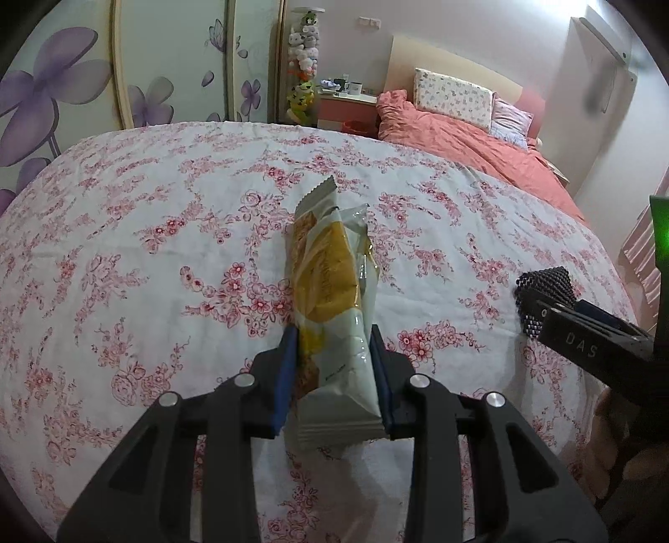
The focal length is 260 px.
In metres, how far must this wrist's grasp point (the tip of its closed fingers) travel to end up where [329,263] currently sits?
0.043

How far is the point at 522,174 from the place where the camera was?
3.748 feet

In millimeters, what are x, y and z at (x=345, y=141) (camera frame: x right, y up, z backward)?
(15, 166, -295)

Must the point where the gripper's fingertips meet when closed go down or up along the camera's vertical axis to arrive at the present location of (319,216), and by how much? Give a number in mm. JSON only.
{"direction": "up", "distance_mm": 65}

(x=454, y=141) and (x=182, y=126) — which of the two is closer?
(x=182, y=126)

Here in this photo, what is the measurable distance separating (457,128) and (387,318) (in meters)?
1.746

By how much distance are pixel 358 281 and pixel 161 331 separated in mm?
111

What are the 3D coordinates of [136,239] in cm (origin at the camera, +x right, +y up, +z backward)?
(-15.2, 2.7, -15.6)

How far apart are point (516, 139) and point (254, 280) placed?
91.55 inches

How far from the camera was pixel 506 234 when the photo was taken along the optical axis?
21.7 centimetres

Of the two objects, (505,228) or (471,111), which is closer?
(505,228)

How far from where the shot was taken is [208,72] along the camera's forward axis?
0.856 metres

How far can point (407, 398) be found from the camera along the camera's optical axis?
69mm

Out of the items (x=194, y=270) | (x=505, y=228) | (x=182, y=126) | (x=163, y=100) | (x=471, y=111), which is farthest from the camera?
(x=471, y=111)

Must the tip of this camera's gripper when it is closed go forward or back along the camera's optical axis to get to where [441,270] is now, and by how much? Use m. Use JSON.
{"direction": "forward", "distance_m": 0.042}

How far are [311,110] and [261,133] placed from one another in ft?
5.994

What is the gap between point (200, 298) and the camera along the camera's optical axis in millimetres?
134

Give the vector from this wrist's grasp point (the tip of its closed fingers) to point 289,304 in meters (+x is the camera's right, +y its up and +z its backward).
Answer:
(-0.024, 0.018, -0.010)

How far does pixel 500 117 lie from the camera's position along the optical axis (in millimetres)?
1477

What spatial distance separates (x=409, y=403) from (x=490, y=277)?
0.152 m

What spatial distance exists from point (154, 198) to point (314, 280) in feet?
0.619

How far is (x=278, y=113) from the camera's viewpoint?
188.0cm

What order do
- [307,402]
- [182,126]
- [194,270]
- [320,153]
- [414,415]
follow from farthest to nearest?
[182,126], [320,153], [194,270], [307,402], [414,415]

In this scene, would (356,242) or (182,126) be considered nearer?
(356,242)

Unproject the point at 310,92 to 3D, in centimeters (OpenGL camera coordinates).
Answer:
(-18.1, 139.4, -162.8)

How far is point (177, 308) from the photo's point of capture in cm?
12.8

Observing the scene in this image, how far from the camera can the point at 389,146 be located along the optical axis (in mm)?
304
